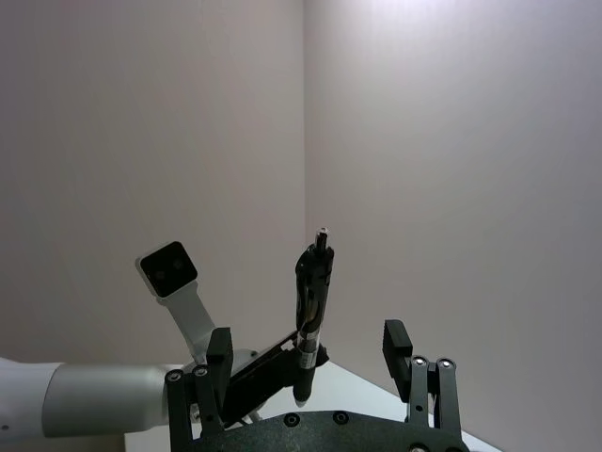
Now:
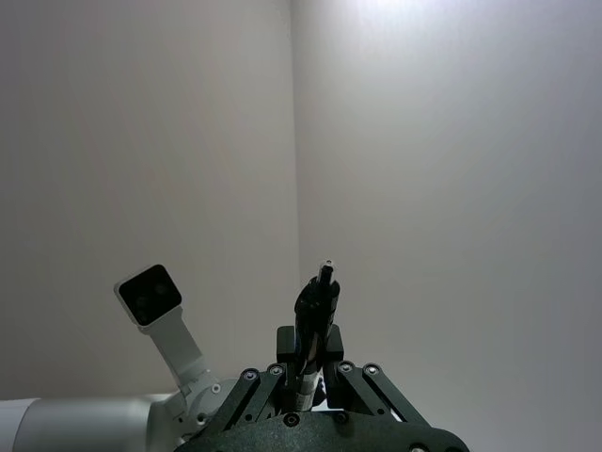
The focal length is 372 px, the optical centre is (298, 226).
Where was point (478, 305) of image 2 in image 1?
[478, 290]
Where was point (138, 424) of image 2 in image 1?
[155, 391]
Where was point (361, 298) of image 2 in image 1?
[365, 282]
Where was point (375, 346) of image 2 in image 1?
[378, 328]
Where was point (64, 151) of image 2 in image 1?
[80, 133]
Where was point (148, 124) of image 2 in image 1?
[160, 108]
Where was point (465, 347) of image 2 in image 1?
[464, 329]
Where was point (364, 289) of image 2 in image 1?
[368, 273]
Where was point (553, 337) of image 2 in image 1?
[549, 321]
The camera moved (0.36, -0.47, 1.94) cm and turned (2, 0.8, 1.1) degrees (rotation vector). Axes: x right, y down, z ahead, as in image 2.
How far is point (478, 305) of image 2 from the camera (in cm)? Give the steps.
Match in image 1: (478, 290)
Lens distortion: small
With the camera's turn undone = (478, 290) rotated by (-2, -0.8, -1.1) degrees = (474, 300)
Shift in y = 300 - 305 = -5 px, too small to triangulate
Estimated depth: about 55.8 cm
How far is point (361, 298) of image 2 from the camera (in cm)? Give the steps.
Match in image 1: (365, 282)
Lens distortion: small
With the camera's turn undone = (365, 282) rotated by (-2, -0.8, -1.1) degrees = (361, 294)
Shift in y = 294 - 298 = -4 px, too small to triangulate
Estimated depth: about 78.2 cm
